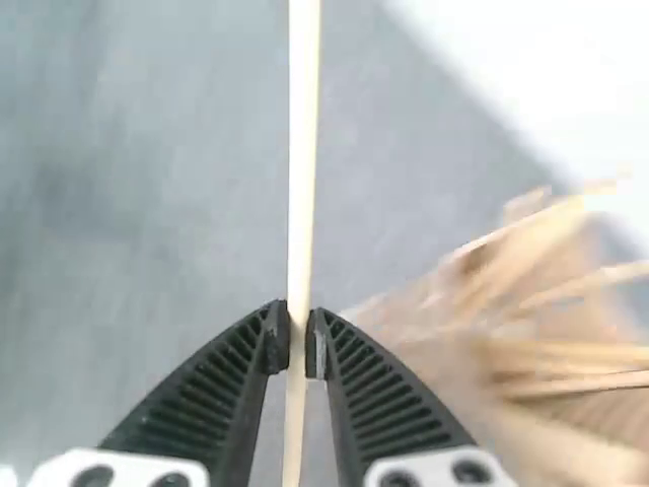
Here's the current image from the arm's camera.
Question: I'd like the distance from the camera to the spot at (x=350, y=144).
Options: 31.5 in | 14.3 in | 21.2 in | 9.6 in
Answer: 14.3 in

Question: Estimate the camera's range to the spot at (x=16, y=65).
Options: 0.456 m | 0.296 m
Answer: 0.296 m

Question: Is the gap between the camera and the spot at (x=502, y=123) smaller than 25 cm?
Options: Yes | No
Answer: No

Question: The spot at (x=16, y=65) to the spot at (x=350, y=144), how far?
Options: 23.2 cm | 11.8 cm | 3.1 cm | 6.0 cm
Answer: 23.2 cm

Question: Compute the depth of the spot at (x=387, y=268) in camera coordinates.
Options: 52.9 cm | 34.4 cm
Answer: 34.4 cm

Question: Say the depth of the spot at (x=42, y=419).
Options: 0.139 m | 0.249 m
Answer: 0.249 m

